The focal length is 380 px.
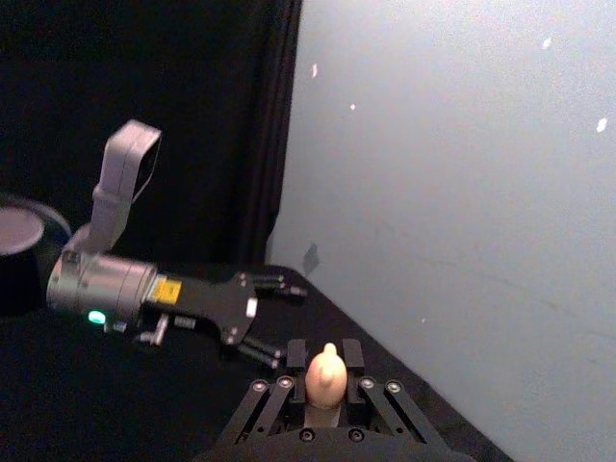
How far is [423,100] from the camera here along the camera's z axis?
1.834ft

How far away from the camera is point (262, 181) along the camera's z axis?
0.965 meters

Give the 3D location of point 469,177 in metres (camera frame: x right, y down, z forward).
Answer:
(0.209, -0.069, 0.484)

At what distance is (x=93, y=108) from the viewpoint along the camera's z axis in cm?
80.1

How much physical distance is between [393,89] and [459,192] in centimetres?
22.7

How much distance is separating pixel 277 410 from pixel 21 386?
416 millimetres

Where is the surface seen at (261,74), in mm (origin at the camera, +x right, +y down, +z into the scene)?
(-112, -391, 943)

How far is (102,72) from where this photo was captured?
0.791 meters

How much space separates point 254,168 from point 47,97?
0.453 meters

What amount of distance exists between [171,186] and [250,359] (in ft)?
2.270

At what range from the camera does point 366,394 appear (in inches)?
5.13

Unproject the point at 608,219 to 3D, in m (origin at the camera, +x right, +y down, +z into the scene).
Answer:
(0.281, -0.011, 0.348)

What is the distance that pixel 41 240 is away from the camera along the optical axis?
1.016 ft

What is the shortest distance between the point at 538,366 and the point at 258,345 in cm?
29.9

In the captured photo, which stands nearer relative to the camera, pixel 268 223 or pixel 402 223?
pixel 402 223

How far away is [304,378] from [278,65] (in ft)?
3.018

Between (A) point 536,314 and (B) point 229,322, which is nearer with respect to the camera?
(B) point 229,322

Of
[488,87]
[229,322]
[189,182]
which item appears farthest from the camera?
[189,182]

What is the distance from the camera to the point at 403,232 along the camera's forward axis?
0.584 meters

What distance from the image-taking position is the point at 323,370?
139 mm

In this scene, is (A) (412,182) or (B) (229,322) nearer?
(B) (229,322)

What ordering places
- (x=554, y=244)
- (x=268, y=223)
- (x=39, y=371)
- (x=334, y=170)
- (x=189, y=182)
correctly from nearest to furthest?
(x=554, y=244) → (x=39, y=371) → (x=334, y=170) → (x=189, y=182) → (x=268, y=223)

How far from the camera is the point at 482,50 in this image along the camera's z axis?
474 mm
